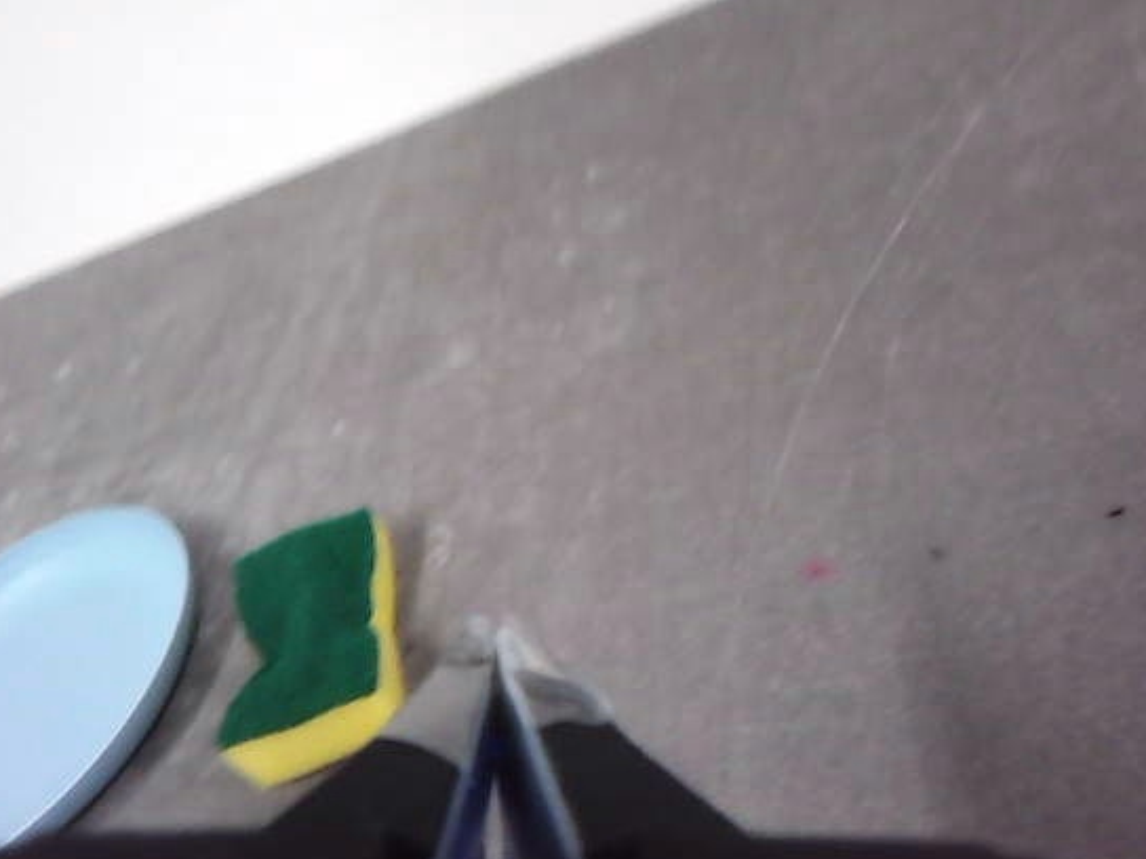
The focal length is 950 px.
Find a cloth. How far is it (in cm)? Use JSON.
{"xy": [312, 645], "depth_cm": 35.1}
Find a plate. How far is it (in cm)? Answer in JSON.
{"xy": [5, 689], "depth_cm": 46.6}
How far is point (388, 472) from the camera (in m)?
0.461
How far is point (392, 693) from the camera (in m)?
0.339
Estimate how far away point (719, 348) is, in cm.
42.0
